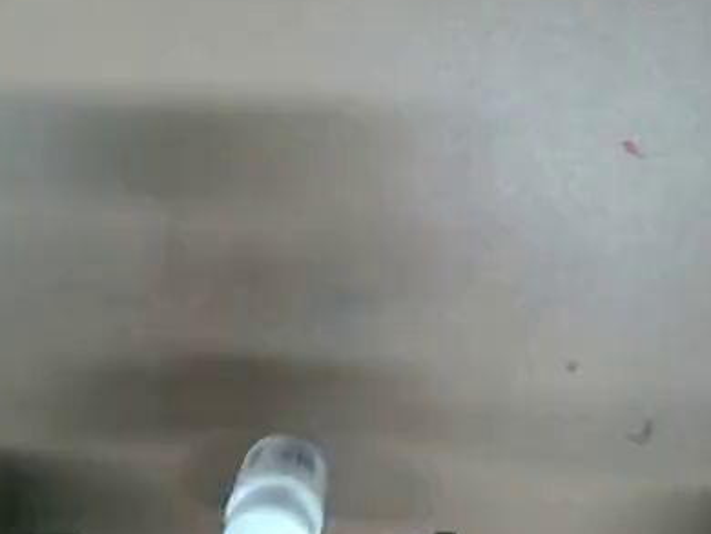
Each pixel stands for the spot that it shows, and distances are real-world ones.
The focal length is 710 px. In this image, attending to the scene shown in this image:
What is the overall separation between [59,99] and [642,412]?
25.6 centimetres

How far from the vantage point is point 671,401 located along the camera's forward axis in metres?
0.284

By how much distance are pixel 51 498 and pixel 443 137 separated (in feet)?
0.732

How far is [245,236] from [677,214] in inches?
6.27

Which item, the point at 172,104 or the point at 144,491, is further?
the point at 144,491

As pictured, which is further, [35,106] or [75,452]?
[75,452]

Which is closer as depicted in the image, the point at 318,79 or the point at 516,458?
the point at 318,79

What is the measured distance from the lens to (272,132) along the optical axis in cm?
26.6

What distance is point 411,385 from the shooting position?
28.2cm

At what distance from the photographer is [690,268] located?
0.275 meters

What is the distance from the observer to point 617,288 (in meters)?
0.276

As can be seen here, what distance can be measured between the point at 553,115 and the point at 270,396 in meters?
0.150

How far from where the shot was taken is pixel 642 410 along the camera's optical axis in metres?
0.284

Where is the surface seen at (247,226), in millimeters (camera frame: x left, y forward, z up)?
(42, 272, 15)

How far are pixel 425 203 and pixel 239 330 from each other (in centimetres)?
8.7

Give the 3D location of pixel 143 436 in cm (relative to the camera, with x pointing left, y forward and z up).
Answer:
(9.0, 28.6, -7.1)

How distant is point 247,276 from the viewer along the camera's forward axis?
275 mm

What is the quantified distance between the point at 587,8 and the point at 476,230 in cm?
8.4

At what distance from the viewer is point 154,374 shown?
0.922 feet

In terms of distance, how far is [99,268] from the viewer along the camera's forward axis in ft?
0.899

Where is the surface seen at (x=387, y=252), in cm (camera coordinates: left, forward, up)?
(-1.2, 27.3, 0.5)
